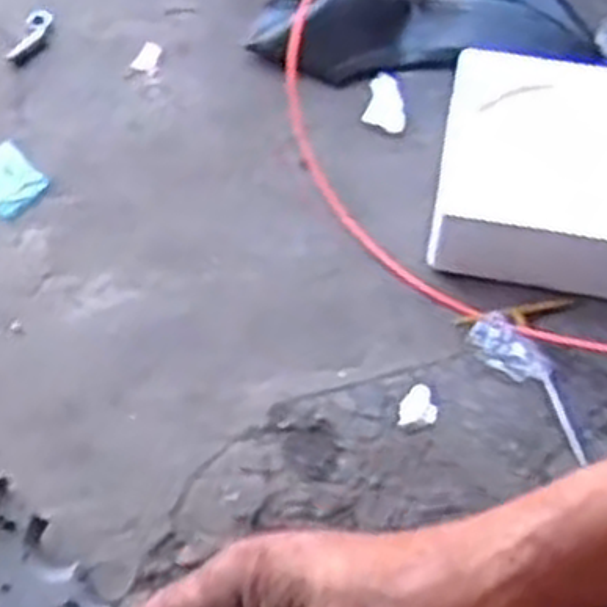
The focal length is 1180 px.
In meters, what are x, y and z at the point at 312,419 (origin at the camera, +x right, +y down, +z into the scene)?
(0.011, 0.152, 1.570)

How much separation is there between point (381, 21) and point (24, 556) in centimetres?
98.3

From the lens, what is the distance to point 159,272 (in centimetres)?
169.2

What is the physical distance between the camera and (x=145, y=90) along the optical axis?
1.836 m

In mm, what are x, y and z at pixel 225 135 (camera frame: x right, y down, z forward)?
(-119, -255, 1771)

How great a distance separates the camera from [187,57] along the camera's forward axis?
72.61 inches

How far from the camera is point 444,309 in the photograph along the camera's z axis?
1640mm

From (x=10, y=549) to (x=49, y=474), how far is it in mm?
133

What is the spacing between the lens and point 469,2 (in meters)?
1.857

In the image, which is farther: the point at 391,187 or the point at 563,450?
the point at 391,187

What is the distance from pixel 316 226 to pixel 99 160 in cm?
35.3

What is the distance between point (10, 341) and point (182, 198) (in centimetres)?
33.7

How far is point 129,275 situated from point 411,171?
1.462ft

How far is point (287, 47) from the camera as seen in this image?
176.8 cm

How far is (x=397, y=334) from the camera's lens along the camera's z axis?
1612mm

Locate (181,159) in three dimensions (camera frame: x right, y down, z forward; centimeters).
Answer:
(-18.6, -21.9, 177.2)

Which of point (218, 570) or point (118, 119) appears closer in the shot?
point (218, 570)

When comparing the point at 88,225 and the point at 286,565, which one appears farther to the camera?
the point at 88,225

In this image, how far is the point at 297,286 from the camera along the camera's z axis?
1.664 metres

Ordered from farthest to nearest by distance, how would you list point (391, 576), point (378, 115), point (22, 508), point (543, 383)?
point (378, 115) > point (543, 383) > point (22, 508) > point (391, 576)

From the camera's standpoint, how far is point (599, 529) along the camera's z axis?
1.296 feet

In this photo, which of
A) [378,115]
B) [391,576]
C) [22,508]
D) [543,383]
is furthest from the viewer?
[378,115]

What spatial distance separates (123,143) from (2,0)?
35.7cm
